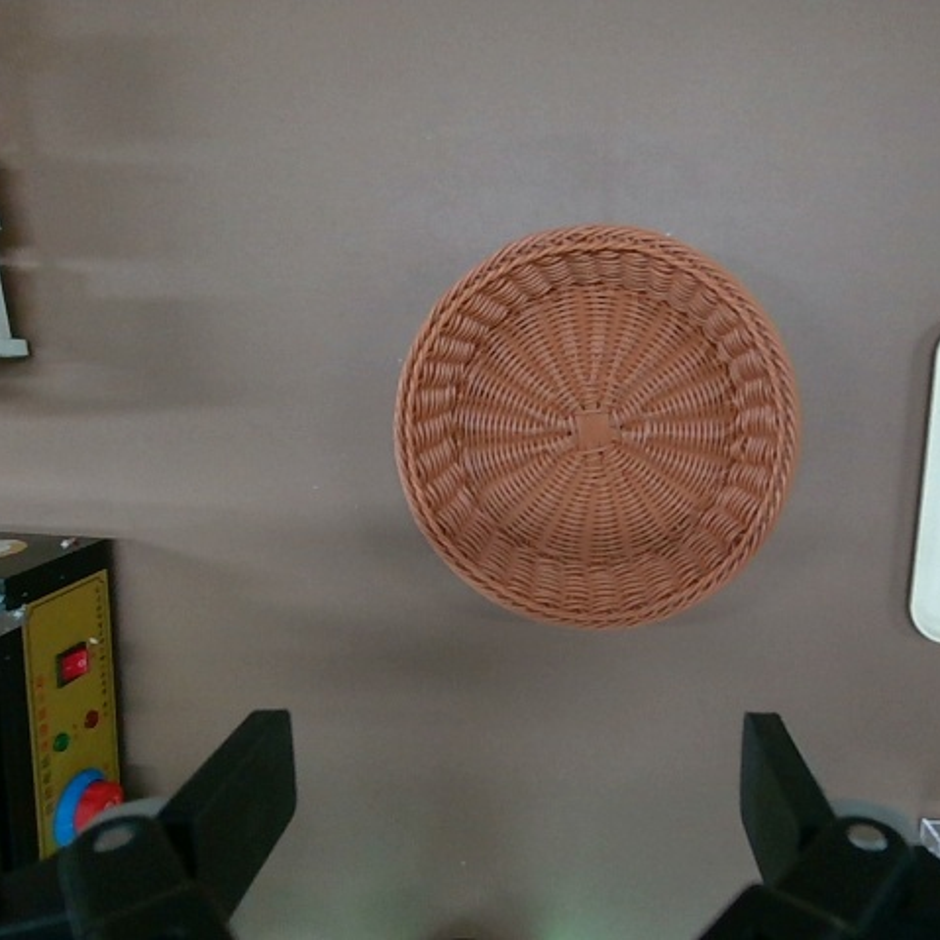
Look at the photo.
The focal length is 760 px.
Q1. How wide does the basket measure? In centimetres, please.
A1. 28.7 cm

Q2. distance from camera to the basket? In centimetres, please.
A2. 58.4 cm

